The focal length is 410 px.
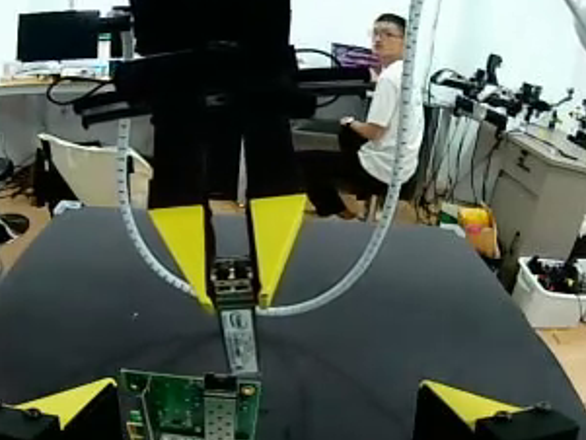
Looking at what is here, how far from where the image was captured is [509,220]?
6.142 ft

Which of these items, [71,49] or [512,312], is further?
[71,49]

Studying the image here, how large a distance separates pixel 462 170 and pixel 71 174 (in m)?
2.135

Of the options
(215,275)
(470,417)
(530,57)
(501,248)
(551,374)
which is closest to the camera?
(470,417)

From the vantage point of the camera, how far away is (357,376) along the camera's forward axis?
1.226 ft

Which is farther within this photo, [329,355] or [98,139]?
[98,139]

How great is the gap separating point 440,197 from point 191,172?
2550 millimetres

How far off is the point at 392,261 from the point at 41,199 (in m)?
2.403

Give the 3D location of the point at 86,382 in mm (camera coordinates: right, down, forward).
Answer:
(-185, 147, 316)

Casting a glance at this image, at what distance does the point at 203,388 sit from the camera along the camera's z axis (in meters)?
0.172

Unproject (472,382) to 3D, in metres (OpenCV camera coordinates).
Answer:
(0.189, 0.166, 0.374)

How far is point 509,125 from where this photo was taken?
6.218 feet

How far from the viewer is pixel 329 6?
2.629 meters

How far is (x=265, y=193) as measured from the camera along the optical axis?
0.574 ft

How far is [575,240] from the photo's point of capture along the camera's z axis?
1766 mm

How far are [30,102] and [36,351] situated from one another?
3.068 meters

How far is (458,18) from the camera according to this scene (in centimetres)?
263.3

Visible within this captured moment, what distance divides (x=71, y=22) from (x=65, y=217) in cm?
241.3

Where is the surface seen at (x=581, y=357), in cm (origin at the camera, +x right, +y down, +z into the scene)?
(134.9, 61.1, 147.8)

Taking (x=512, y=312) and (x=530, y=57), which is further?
(x=530, y=57)

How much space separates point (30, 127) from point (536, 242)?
11.324ft

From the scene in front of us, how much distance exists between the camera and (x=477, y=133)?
7.079 feet

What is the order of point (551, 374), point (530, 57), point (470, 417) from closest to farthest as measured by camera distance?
point (470, 417)
point (551, 374)
point (530, 57)
